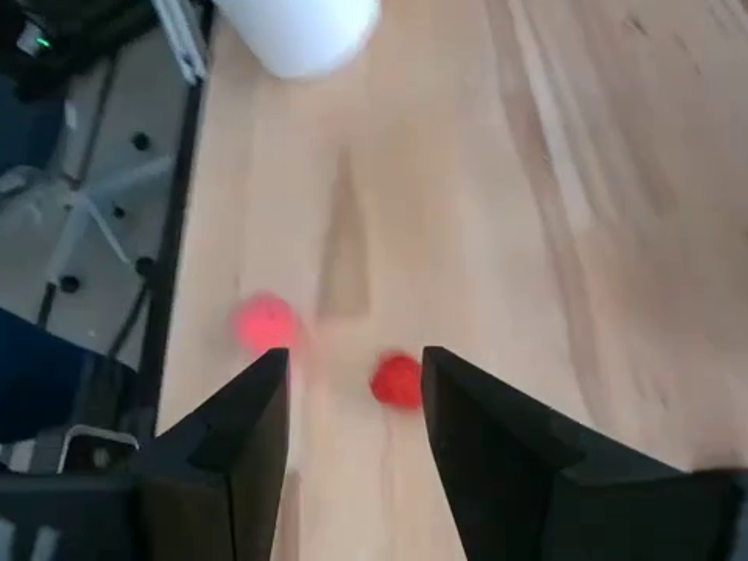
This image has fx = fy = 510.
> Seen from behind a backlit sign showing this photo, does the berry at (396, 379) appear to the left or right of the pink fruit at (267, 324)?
left
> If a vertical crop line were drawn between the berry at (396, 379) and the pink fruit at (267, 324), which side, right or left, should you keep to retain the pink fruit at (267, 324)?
left
